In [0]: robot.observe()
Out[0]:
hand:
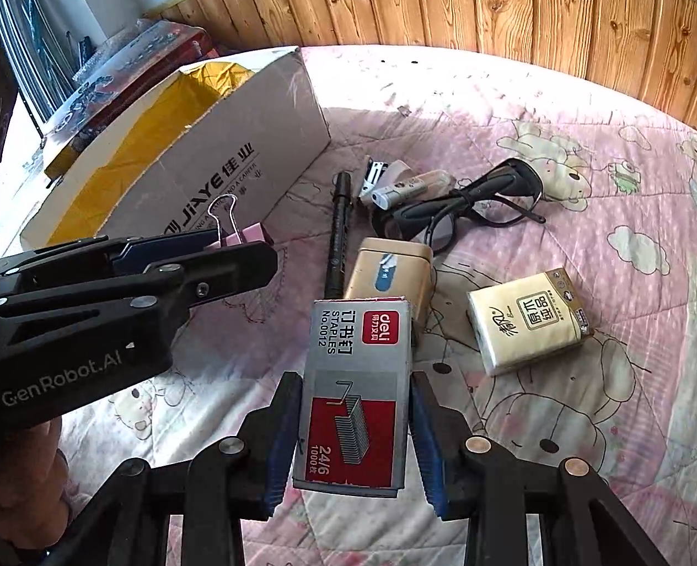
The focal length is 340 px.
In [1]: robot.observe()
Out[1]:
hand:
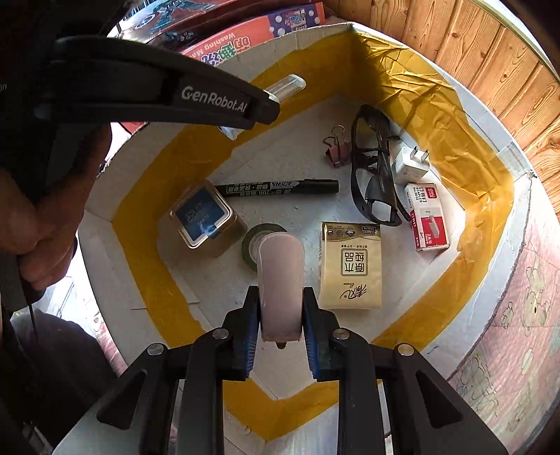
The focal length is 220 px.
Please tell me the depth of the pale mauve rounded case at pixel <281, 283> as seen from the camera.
9.8 cm
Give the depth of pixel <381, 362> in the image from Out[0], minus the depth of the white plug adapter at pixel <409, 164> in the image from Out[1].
-5.6 cm
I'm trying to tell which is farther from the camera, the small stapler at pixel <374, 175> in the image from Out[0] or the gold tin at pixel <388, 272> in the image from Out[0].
the small stapler
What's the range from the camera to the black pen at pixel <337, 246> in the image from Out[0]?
26.5 cm
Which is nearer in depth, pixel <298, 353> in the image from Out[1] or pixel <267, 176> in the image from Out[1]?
pixel <298, 353> in the image from Out[1]
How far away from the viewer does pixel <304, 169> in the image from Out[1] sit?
22.2 cm
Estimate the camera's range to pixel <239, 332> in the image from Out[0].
24.8 cm
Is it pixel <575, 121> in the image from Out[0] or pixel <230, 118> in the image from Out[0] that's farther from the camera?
pixel <575, 121> in the image from Out[0]
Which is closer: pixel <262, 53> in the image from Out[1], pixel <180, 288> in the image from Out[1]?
pixel <262, 53> in the image from Out[1]
